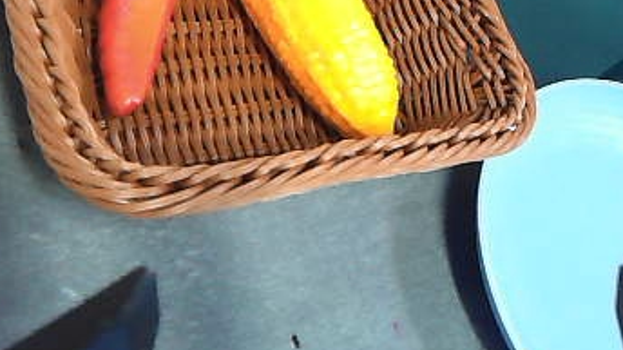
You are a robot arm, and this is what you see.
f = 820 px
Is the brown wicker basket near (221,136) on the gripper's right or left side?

left

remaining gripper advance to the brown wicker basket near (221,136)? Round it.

8 inches

